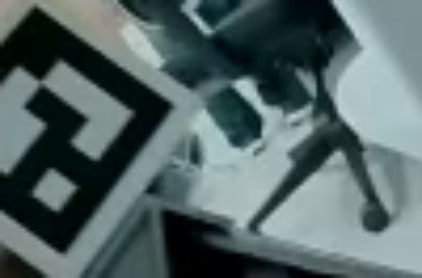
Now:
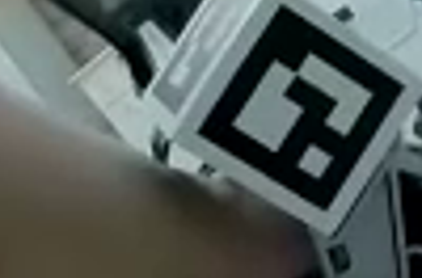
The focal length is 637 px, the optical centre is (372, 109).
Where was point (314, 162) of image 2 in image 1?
moved
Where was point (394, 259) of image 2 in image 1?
moved
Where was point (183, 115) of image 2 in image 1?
moved
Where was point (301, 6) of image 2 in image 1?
moved
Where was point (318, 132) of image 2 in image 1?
moved
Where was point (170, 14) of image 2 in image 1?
out of view
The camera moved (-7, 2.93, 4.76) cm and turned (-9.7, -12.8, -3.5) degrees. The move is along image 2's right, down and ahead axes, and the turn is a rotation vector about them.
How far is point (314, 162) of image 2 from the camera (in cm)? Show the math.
Match in image 1: it moved, so can't triangulate
Estimated depth: about 21.1 cm
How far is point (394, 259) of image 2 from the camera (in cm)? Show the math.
Match in image 1: it moved, so can't triangulate
Estimated depth: about 22.4 cm
